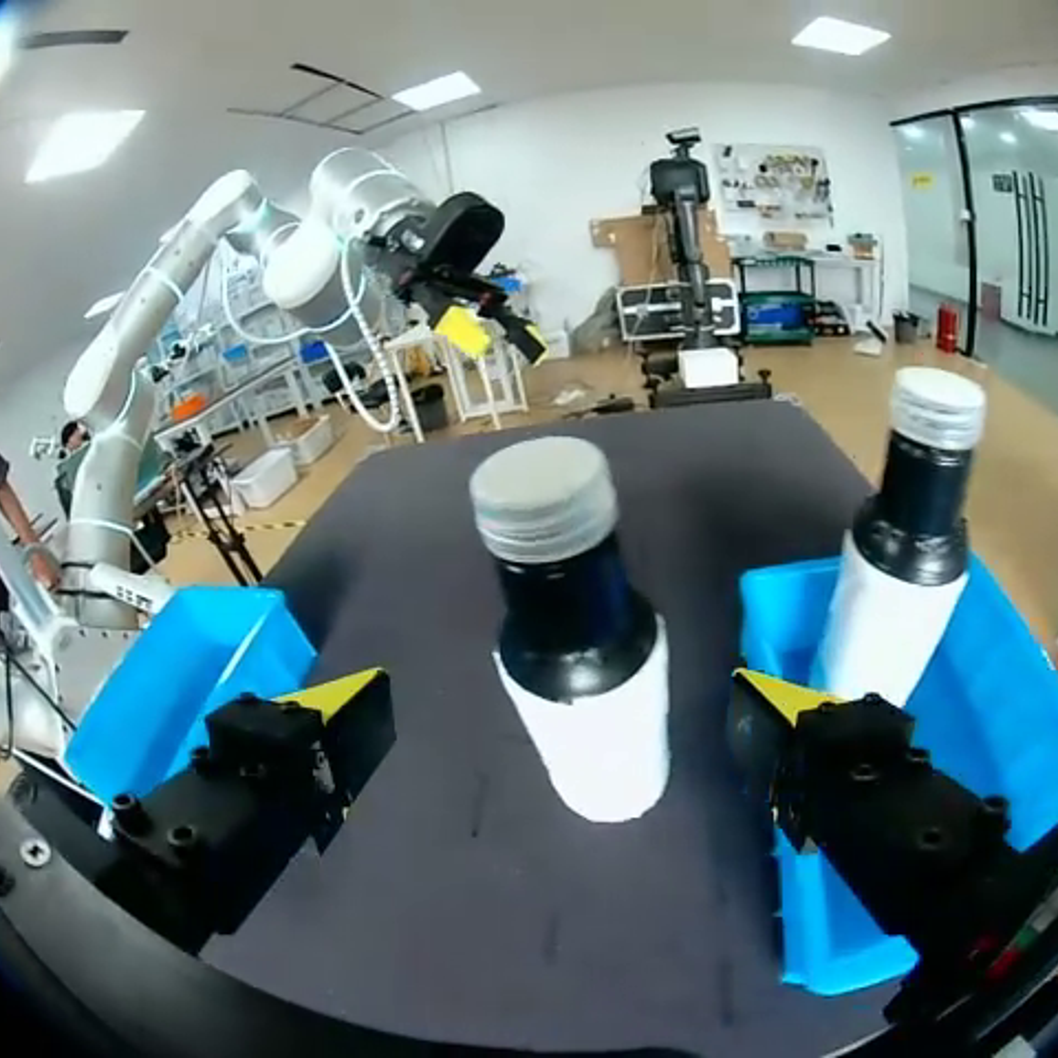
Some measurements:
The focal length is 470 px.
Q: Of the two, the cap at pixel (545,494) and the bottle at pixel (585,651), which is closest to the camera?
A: The cap.
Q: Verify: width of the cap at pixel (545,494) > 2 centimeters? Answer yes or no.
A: Yes.
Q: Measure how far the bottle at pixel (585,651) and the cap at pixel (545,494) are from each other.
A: 5.6 centimeters.
